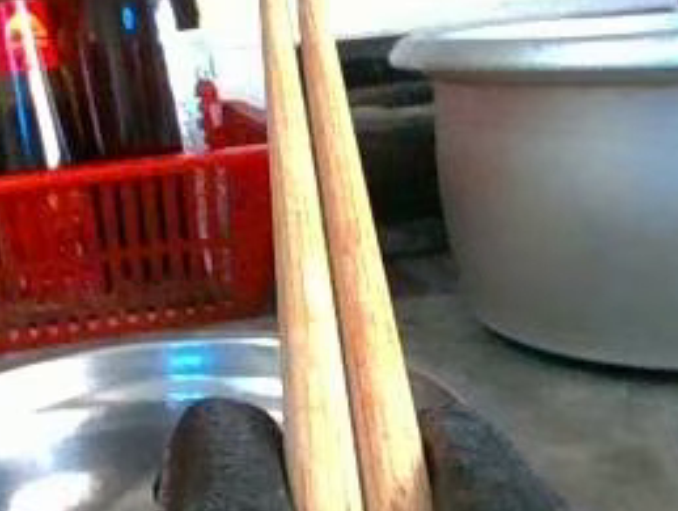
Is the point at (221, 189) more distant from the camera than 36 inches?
Nope
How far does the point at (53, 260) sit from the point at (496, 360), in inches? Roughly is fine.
8 inches
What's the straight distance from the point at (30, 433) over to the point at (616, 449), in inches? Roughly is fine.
7 inches
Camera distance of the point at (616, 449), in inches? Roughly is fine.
14 inches
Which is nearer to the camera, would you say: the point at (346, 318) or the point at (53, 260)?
The point at (346, 318)
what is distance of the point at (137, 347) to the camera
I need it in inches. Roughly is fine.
12 inches
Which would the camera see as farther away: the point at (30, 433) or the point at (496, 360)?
The point at (496, 360)
